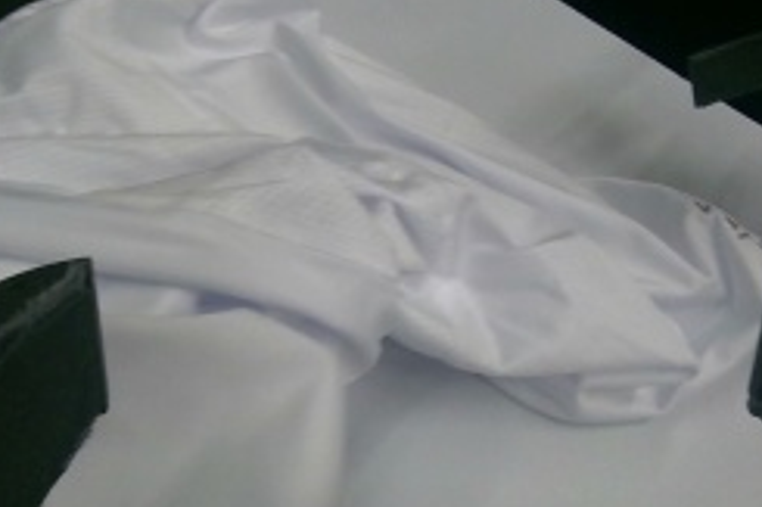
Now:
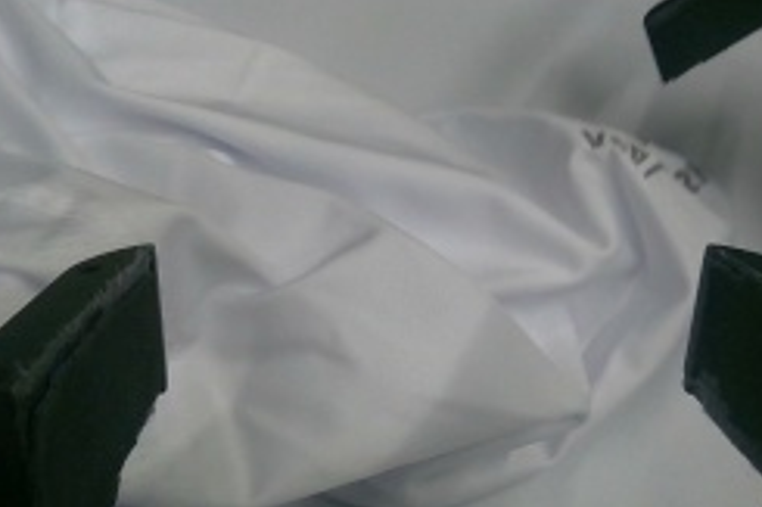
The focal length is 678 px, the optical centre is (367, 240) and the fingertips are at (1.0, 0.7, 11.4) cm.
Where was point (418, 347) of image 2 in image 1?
[604, 303]
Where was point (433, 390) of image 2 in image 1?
[613, 328]
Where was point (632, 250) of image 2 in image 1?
[724, 286]
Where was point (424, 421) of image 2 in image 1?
[607, 344]
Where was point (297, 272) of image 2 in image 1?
[527, 243]
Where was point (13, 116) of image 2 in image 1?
[323, 121]
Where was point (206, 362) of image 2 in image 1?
[465, 288]
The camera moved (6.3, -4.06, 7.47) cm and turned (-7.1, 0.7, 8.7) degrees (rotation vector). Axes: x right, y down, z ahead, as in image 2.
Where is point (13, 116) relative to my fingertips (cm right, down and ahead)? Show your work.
Same point in image 1: (323, 121)
Lens distortion: small
With the camera's turn undone = (323, 121) rotated by (7.1, -0.7, -8.7) degrees = (289, 41)
Shift in x = 289 - 13 = 276 px
Pixels from centre = 289 - 367 = -78 px
Depth = (focal length × move right - pixels from centre × move ahead) / shift = (678 × 6.3 - (-78) × 7.47) / 276 = (4271.4 - (-582.66)) / 276 = 4854.06 / 276 = 17.6 cm
Right of the camera = (x - centre x) × depth / focal length = (13 - 367) × 17.6 / 678 = -9.2 cm
Down from the camera = (y - centre y) × depth / focal length = (116 - 240) × 17.6 / 678 = -3.2 cm
Offset = (right, down, depth) - fingertips = (-9.2, -3.2, 17.6) - (1.0, 0.7, 11.4) = (-10.2, -3.9, 6.2) cm
If I closed now, would that point be between the fingertips? no
